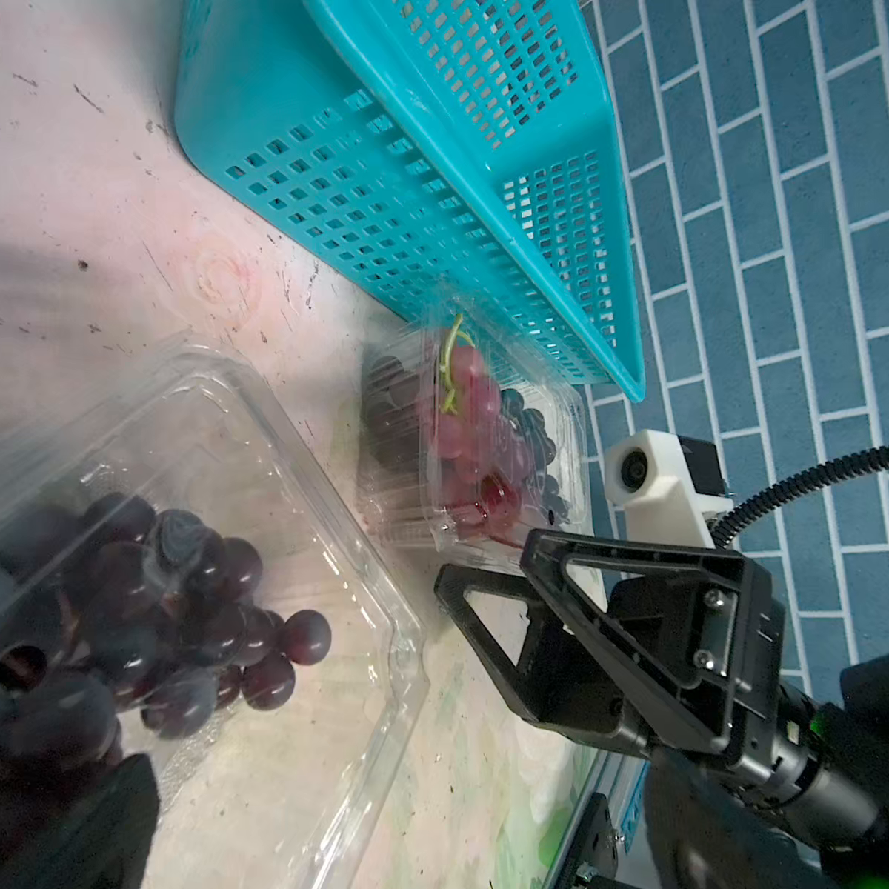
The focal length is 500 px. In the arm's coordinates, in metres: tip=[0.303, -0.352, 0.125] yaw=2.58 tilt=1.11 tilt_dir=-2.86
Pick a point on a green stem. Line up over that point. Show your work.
Green stem: pixel (447, 370)
Where the gripper would land: (216, 718)
Offset right in the image ≈ 0.102 m
Offset up in the image ≈ 0.128 m
Image right, in the arm's axes = (cos(yaw), sin(yaw)) = (cos(2.58), sin(2.58)) = (-0.846, 0.533)
Image up, in the arm's axes = (-sin(yaw), cos(yaw)) = (-0.533, -0.846)
Move = offset right × image right + offset up × image up = 0.102 × (-0.846, 0.533) + 0.128 × (-0.533, -0.846) = (-0.155, -0.054) m
Goal = tip + move = (0.303, -0.352) + (-0.155, -0.054) = (0.148, -0.406) m
Length of the move = √((-0.155)² + (-0.054)²) = 0.164 m
Lined up to begin with (within 0.02 m)? 0.164 ≥ 0.02, so no
